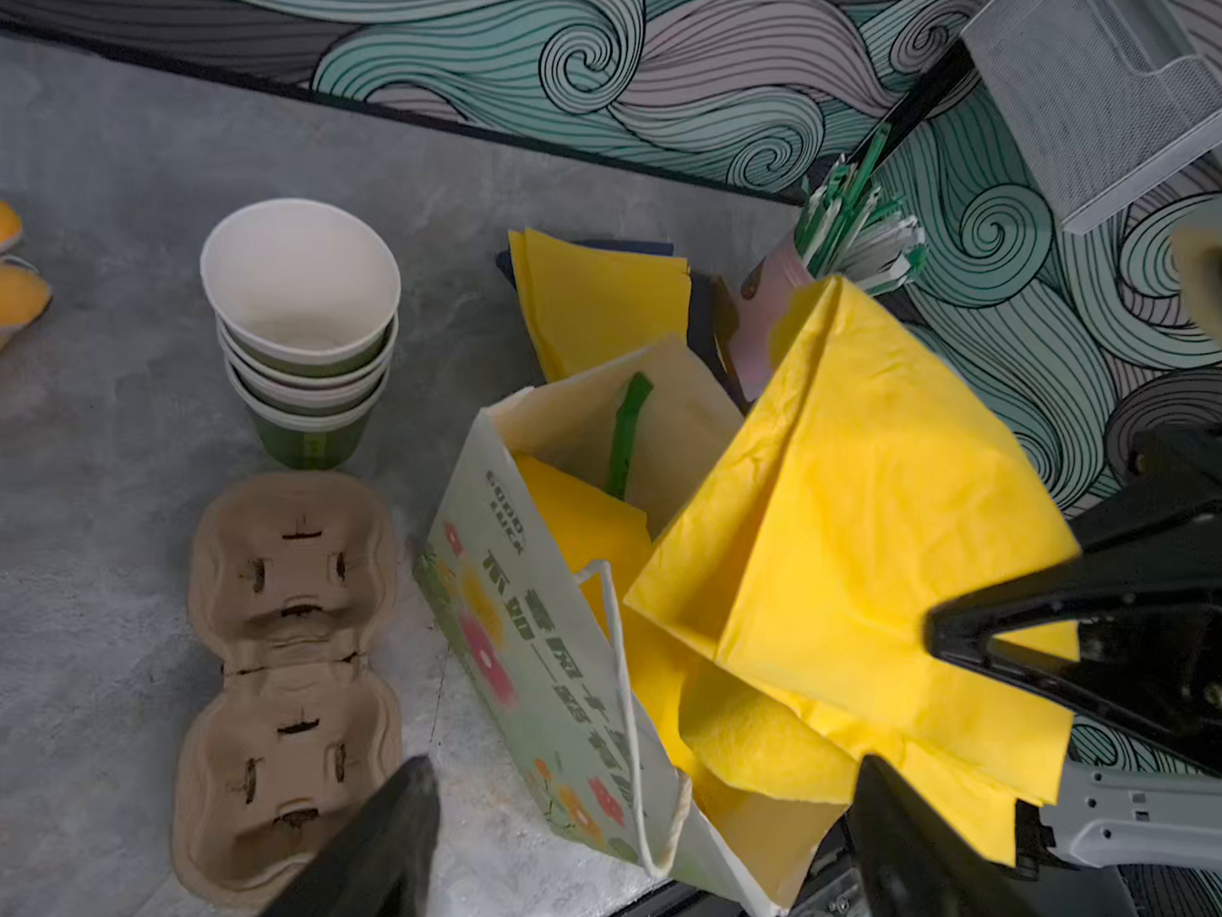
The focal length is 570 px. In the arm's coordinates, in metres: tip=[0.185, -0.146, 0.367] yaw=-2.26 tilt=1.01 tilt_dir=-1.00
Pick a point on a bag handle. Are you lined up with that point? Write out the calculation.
Bag handle: at (661, 865)
Spot straight below the gripper: (399, 772)
Offset right in the picture: about 0.073 m
Offset up in the picture: about -0.029 m
Picture right, in the arm's axes = (cos(yaw), sin(yaw)) = (cos(-2.26), sin(-2.26)) = (-0.636, -0.772)
Picture up, in the arm's axes = (-sin(yaw), cos(yaw)) = (0.772, -0.636)
Move = offset right * picture right + offset up * picture up = 0.073 * (-0.636, -0.772) + (-0.029) * (0.772, -0.636) = (-0.069, -0.038) m
New position = tip + move = (0.185, -0.146) + (-0.069, -0.038) = (0.116, -0.184) m
Length of the move = sqrt((-0.069)^2 + (-0.038)^2) = 0.079 m
Lined up (within 0.02 m)? 0.079 >= 0.02, so no
